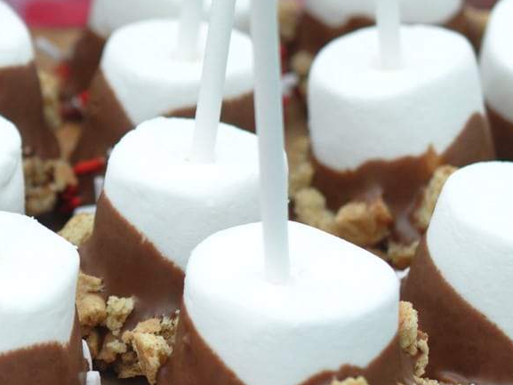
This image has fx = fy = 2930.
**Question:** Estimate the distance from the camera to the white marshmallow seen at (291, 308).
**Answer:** about 44 cm

